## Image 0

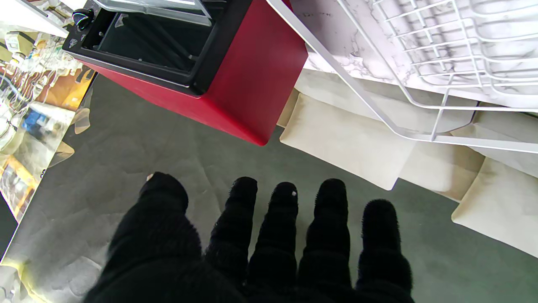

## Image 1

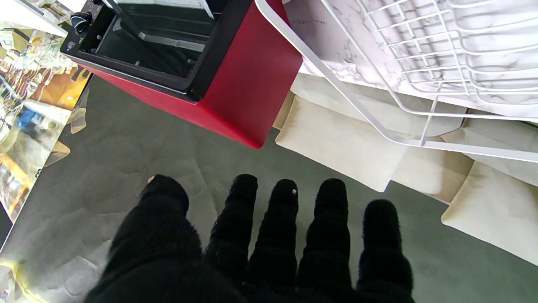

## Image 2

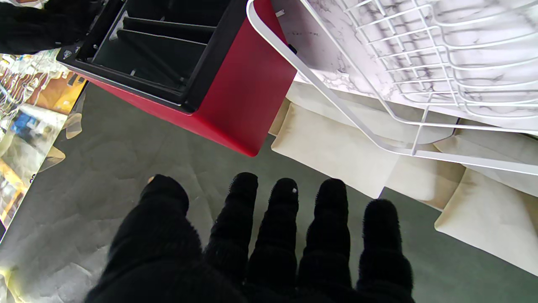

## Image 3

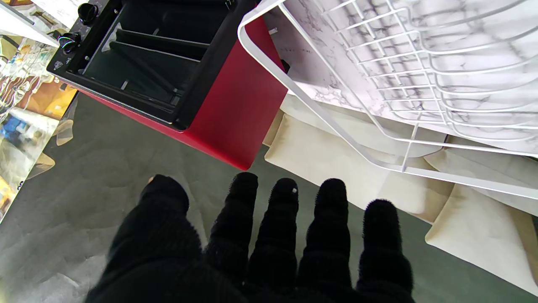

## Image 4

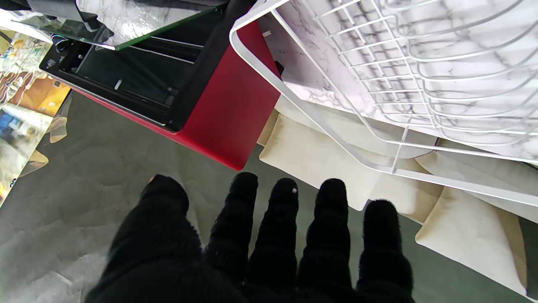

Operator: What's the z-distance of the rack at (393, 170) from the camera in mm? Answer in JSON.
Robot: {"value_mm": 344}
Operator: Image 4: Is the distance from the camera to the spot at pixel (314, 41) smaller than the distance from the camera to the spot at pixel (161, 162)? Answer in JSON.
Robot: {"value": true}
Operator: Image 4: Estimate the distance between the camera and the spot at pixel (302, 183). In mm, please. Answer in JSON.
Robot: {"value_mm": 620}
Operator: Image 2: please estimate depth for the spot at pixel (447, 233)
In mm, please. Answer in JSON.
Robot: {"value_mm": 464}
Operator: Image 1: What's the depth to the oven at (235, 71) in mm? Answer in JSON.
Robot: {"value_mm": 269}
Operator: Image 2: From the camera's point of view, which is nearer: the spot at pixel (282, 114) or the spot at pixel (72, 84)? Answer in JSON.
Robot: {"value": "spot at pixel (282, 114)"}
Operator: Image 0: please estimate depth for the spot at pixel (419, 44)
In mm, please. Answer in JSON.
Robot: {"value_mm": 297}
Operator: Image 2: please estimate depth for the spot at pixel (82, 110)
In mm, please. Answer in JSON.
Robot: {"value_mm": 870}
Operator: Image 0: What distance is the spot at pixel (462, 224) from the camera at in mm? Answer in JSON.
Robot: {"value_mm": 446}
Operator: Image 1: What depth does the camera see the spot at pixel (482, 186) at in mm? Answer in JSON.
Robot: {"value_mm": 457}
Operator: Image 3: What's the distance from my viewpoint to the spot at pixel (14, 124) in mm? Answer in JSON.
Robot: {"value_mm": 1464}
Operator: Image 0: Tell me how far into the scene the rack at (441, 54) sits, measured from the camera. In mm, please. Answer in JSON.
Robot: {"value_mm": 295}
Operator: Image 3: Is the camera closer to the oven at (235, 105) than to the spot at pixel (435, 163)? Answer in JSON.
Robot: {"value": true}
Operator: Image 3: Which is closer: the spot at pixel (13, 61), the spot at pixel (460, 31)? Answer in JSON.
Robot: {"value": "spot at pixel (460, 31)"}
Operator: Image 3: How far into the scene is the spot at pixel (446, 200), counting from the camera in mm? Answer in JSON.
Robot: {"value_mm": 487}
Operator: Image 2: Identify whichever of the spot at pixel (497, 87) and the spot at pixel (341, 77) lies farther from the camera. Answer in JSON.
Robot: {"value": "spot at pixel (341, 77)"}
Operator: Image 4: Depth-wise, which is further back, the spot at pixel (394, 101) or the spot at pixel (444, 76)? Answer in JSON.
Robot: {"value": "spot at pixel (394, 101)"}
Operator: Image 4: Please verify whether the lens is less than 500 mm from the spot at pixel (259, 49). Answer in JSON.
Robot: {"value": true}
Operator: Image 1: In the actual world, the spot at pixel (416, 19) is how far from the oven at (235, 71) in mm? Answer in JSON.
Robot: {"value_mm": 213}
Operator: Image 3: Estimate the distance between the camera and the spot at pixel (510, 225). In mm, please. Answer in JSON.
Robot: {"value_mm": 444}
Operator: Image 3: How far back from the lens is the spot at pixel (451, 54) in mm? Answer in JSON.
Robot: {"value_mm": 238}
